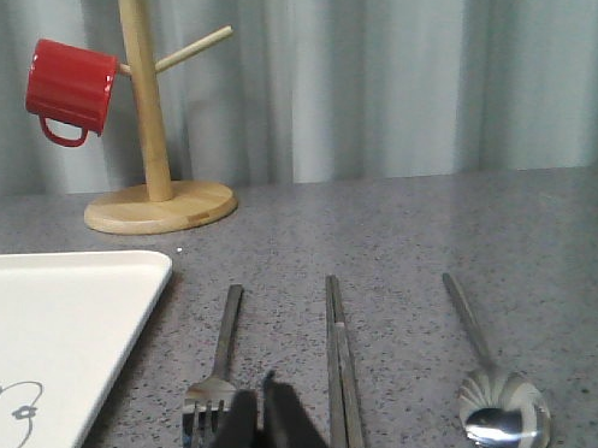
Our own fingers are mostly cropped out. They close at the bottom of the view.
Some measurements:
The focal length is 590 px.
the fork seen at <214, 377> left or right of hand = Left.
the spoon seen at <495, 393> distance (gripper tips) = 184 millimetres.
forward distance from the fingertips along the approach axis to the fork seen at <214, 377> = 166 millimetres.
